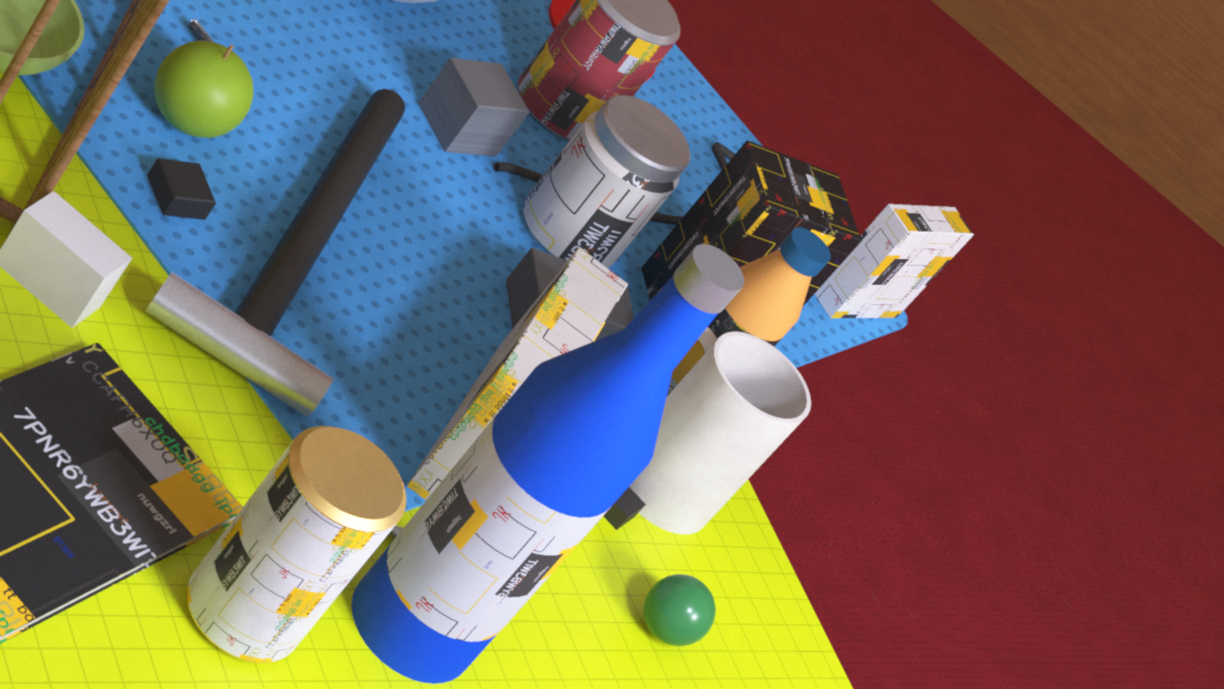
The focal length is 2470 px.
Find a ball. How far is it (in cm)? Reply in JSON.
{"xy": [679, 609], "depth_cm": 144.7}
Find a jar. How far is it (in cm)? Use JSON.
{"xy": [608, 181], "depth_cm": 162.8}
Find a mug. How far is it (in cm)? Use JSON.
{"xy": [719, 429], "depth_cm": 149.7}
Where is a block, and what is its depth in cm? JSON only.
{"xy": [181, 189], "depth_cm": 147.3}
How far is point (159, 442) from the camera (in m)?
1.334
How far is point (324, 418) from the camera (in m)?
1.434
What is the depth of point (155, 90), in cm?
152.2
